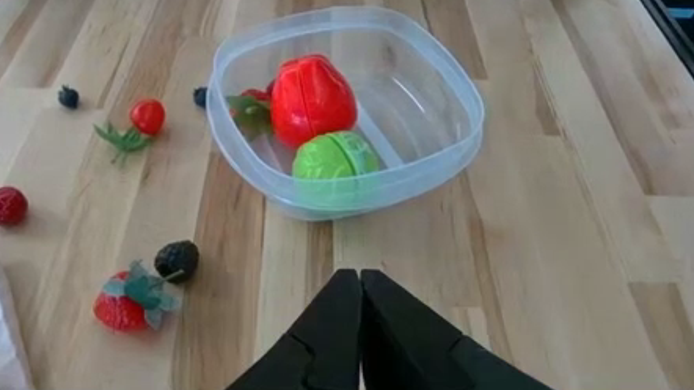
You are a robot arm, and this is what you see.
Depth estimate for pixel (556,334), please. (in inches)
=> Approximately 11.7 inches
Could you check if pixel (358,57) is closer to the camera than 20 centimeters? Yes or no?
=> No
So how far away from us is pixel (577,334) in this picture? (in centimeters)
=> Approximately 29.8 centimeters
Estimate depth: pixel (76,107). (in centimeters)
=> Approximately 38.2 centimeters
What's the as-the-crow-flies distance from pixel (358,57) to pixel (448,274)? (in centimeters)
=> Approximately 21.9 centimeters
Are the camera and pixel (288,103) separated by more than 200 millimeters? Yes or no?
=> Yes
